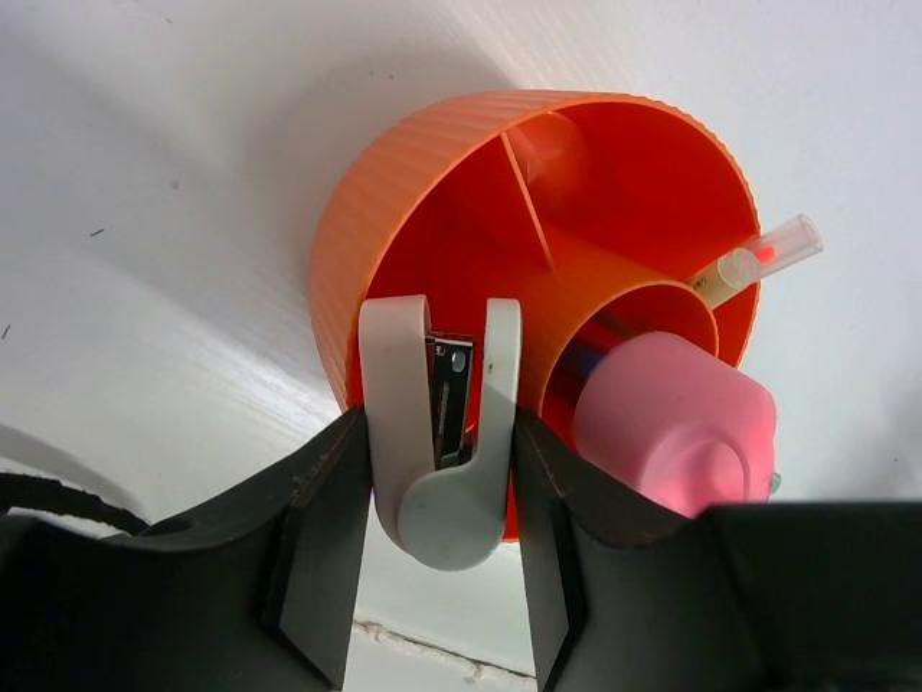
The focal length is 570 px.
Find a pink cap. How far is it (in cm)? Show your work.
Position in the image: (670, 418)
Edges: (592, 374), (771, 480)
Size in pixels = √((771 − 592)² + (480 − 374)²) = 208 px
True size ≈ 4.8 cm
Distance from the camera = focal length × true size / size in pixels = 570 × 4.8 / 208 = 13.2 cm
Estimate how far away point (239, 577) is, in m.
0.06
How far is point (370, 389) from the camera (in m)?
0.13
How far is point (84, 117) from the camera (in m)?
0.18
